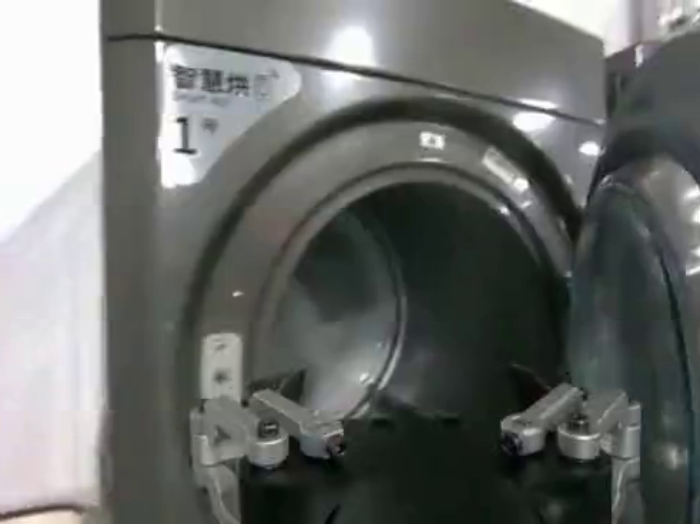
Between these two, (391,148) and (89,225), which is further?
(89,225)

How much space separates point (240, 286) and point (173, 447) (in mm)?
149

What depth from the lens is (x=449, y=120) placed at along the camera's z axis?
55.5cm

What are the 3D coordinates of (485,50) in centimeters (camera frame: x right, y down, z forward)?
(16.9, -26.4, 57.6)

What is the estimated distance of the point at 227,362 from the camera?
437 millimetres

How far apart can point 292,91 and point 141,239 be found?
198 mm

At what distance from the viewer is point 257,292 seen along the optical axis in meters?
0.46

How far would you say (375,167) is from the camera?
51.6 centimetres

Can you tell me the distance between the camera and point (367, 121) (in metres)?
0.51

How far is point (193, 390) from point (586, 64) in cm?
67.8

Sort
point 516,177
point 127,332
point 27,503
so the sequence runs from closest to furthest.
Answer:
point 127,332 → point 516,177 → point 27,503

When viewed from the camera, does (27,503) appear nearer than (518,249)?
No

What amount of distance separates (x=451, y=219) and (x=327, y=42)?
26.3 centimetres

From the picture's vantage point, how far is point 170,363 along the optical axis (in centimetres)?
41.8

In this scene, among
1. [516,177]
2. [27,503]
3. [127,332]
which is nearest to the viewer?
[127,332]

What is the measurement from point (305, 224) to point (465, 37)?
30.9cm

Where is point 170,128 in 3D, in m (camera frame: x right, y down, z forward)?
(-0.156, -0.116, 0.425)

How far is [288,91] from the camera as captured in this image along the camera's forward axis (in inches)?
18.31

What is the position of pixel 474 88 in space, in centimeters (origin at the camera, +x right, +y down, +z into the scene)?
(15.2, -21.2, 56.7)

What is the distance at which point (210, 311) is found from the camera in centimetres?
43.4

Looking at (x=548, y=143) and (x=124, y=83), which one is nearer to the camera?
(x=124, y=83)

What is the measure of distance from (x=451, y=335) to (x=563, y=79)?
0.40 meters

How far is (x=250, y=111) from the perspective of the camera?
0.45 meters
